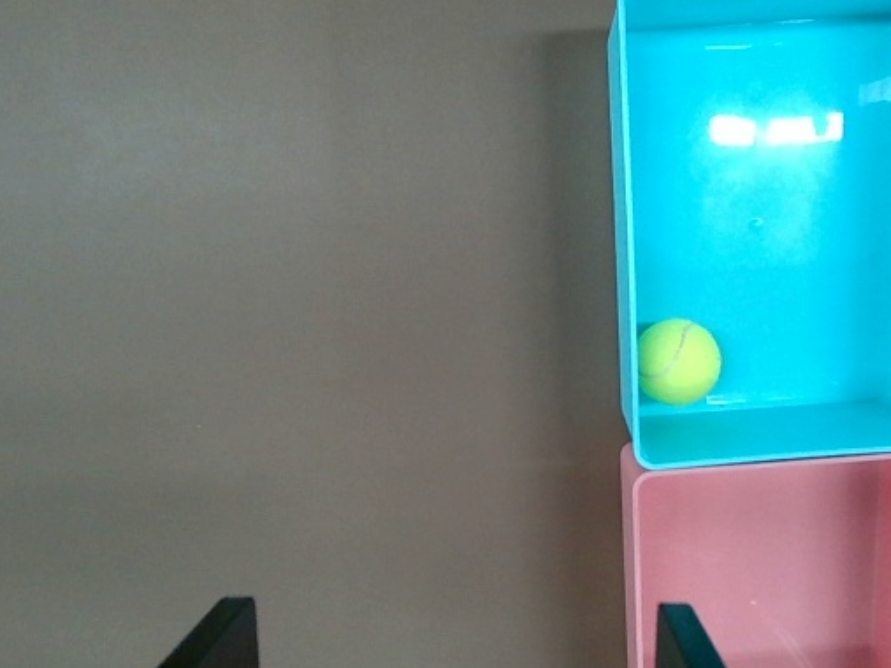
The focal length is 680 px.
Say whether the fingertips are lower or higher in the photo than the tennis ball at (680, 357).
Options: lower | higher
lower
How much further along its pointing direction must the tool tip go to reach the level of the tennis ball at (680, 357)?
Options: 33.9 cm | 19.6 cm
33.9 cm
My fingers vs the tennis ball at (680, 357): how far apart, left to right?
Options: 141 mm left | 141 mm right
141 mm right
